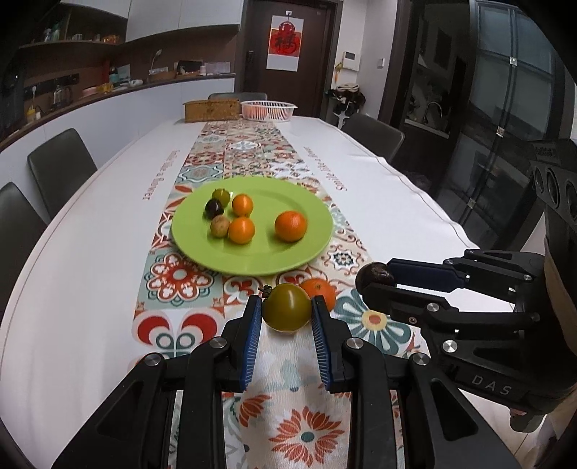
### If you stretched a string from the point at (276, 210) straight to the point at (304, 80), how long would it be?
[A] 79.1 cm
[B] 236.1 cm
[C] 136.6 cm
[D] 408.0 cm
B

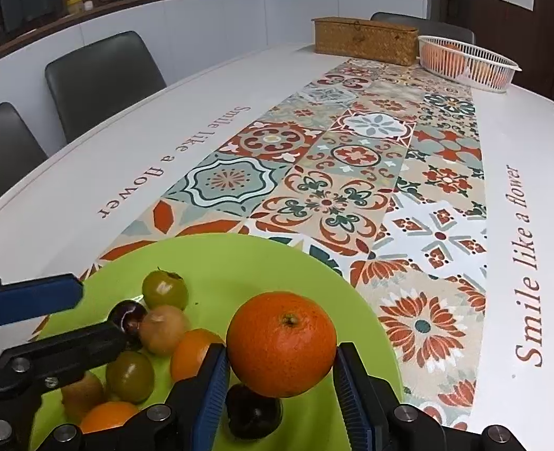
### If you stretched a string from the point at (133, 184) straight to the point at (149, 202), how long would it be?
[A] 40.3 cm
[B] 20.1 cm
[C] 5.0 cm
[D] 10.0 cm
C

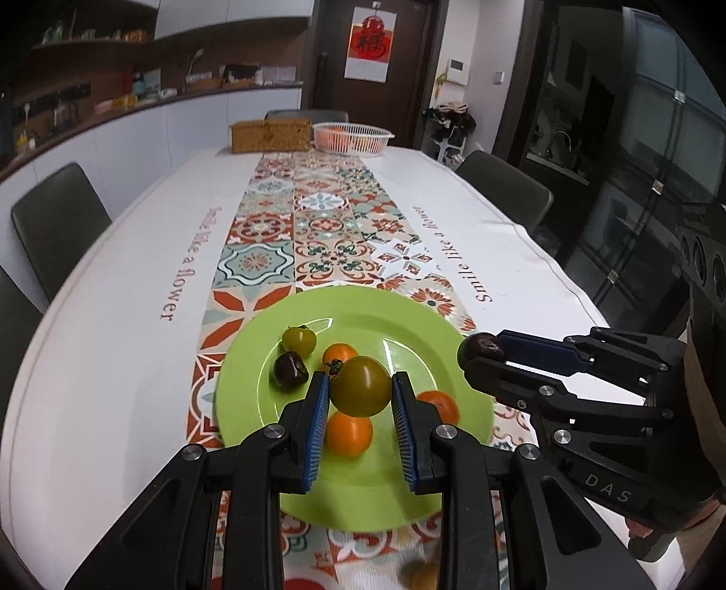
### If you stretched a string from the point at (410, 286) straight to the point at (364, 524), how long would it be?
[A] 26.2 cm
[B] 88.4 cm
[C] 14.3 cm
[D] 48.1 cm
A

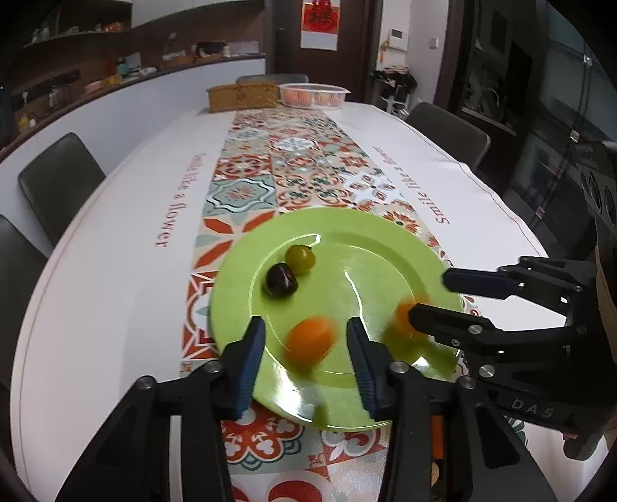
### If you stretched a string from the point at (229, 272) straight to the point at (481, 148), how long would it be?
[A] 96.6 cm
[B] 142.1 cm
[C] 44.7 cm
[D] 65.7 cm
D

